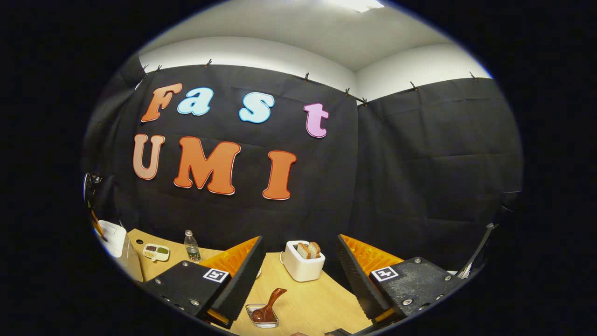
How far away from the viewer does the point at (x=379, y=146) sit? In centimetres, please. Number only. 91.8
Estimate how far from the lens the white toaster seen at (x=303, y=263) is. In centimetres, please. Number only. 48.0
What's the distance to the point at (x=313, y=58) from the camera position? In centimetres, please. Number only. 169.5
